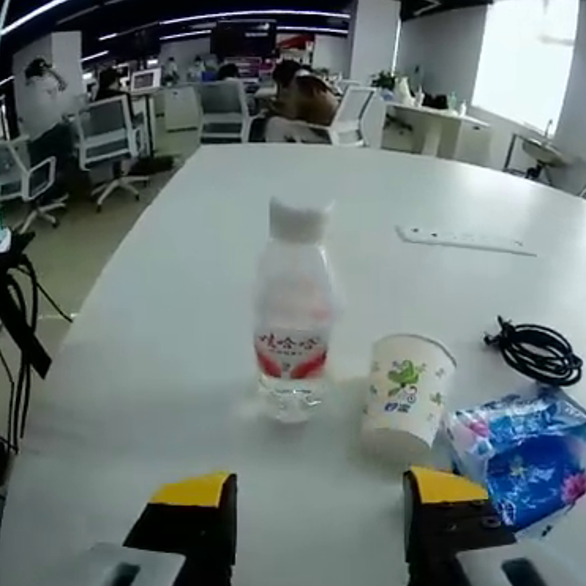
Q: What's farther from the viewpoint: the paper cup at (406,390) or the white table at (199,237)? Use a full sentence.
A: Looking at the paper cup at (406,390) and the white table at (199,237), the one further back is the white table.
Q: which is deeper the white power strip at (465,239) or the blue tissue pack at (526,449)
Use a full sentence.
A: Checking the white power strip at (465,239) against the blue tissue pack at (526,449), the farther from the camera turns out to be the white power strip.
